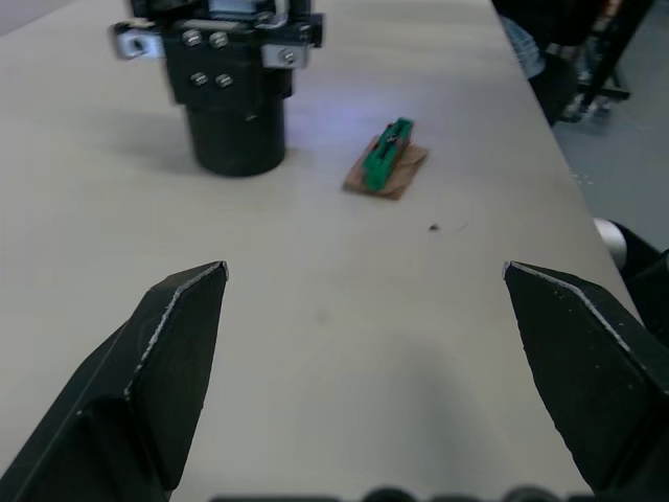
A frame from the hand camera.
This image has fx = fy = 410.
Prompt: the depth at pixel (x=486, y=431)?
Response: Pixel (x=486, y=431) lies at roughly 11.9 cm from the camera.

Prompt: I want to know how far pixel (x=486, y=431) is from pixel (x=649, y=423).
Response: Between pixel (x=486, y=431) and pixel (x=649, y=423), the distance is 6.6 cm.

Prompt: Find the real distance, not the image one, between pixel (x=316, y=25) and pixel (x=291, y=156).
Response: The distance of pixel (x=316, y=25) from pixel (x=291, y=156) is about 6.5 cm.

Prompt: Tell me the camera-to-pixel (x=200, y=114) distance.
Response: From where the picture was taken, pixel (x=200, y=114) is about 18.6 cm away.

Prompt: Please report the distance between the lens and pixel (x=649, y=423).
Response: The estimated depth of pixel (x=649, y=423) from the camera is 5.9 cm.

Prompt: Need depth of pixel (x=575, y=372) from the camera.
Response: Pixel (x=575, y=372) is at a depth of 7.4 cm.

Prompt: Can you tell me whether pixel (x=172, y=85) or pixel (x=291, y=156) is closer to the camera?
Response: Comparing pixel (x=172, y=85) with pixel (x=291, y=156), the nearer to the camera is pixel (x=172, y=85).

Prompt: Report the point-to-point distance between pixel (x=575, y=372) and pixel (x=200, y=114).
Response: The vector from pixel (x=575, y=372) to pixel (x=200, y=114) has a length of 17.4 cm.

